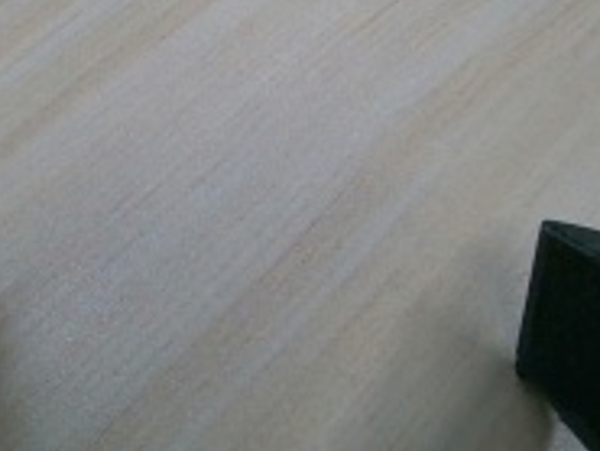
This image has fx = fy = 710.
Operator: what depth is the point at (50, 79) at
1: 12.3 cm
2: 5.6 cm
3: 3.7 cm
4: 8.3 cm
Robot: 1
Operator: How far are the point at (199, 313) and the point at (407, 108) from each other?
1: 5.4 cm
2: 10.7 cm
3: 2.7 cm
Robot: 1
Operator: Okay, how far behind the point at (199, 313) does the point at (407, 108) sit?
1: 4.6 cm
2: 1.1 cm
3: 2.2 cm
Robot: 3
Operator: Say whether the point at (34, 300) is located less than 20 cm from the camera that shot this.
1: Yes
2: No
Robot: 1
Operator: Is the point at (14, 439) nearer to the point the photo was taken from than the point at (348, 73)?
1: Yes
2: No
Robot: 1
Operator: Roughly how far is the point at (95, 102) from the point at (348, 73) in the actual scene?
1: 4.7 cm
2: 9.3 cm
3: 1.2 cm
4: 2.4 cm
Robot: 1
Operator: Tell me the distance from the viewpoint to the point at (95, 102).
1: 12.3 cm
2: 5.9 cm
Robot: 1
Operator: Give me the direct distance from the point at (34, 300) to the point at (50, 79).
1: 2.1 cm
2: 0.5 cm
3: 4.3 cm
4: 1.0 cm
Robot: 3
